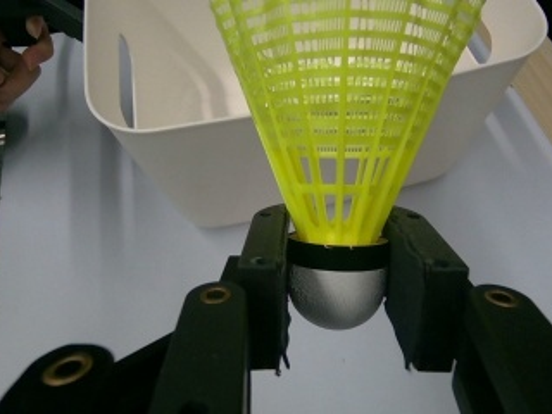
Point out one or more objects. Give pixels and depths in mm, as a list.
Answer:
- bin (183, 185): 238 mm
- yellow shuttlecock (347, 130): 76 mm

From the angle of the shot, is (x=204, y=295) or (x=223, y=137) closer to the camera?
(x=204, y=295)

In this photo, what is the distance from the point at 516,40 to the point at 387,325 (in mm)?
209

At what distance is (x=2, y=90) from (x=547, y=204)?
0.45m

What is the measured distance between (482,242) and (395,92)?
0.27m

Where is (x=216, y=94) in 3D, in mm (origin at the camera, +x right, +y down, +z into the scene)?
(-59, -113, 377)

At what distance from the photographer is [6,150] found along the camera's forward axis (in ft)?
1.21

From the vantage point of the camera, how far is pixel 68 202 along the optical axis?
1.116 feet

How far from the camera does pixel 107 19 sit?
0.831ft

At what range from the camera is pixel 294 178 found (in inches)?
3.32

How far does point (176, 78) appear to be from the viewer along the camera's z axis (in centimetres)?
35.2

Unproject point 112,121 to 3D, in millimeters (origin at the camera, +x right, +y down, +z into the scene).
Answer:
(-89, -47, 209)

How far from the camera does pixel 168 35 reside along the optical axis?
32.6 cm

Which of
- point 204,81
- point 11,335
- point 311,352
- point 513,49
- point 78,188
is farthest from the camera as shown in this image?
point 204,81

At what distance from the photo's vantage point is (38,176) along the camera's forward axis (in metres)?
0.35

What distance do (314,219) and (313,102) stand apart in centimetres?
2.7

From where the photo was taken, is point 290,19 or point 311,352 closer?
point 290,19

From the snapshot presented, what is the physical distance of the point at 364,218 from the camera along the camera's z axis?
0.280ft
